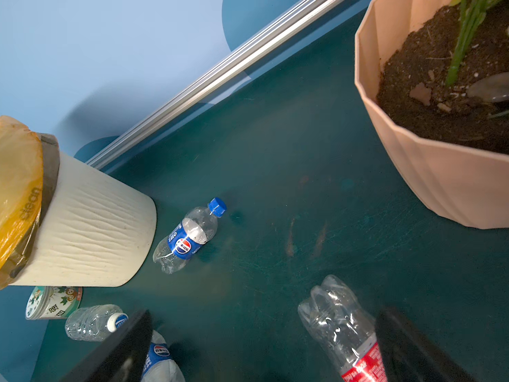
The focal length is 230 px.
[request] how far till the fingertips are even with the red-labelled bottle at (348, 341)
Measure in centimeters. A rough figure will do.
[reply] 7 centimeters
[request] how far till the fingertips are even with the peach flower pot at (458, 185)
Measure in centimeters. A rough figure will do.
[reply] 8 centimeters
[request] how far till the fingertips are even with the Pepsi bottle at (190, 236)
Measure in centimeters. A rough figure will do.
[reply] 26 centimeters
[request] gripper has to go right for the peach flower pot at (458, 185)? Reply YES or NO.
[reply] YES
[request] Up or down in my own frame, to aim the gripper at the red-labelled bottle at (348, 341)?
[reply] down
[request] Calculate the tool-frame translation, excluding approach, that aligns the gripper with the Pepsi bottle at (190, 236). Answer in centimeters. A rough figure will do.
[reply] left 12 centimeters, then down 15 centimeters
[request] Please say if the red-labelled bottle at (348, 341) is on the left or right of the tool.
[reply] right
